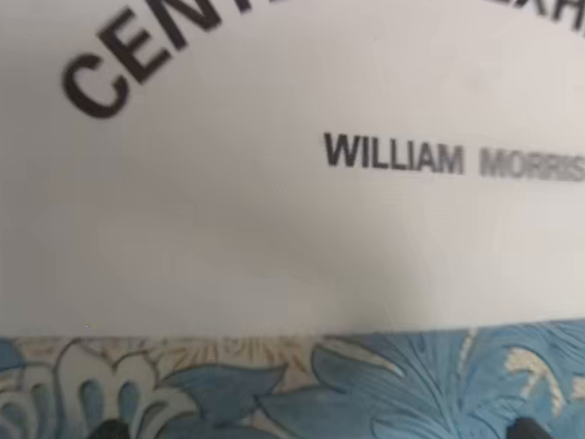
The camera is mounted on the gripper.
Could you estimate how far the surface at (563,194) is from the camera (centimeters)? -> ~11.9 centimeters
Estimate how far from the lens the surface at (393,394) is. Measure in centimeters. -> ~13.3 centimeters
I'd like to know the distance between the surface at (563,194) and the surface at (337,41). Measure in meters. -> ~0.067 meters
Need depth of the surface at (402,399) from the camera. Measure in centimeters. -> ~13.4 centimeters
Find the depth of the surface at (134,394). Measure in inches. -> ~4.8 inches
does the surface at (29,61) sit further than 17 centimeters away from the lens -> nope
